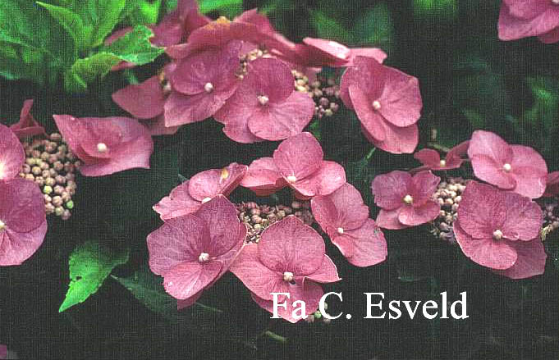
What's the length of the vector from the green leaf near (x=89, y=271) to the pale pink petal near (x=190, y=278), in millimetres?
75
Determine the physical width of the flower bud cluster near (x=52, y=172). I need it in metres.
0.040
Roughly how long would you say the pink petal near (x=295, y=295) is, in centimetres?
2.7
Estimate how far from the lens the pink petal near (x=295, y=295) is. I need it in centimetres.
45.0
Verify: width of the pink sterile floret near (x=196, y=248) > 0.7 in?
yes
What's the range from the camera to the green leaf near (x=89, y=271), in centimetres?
50.2
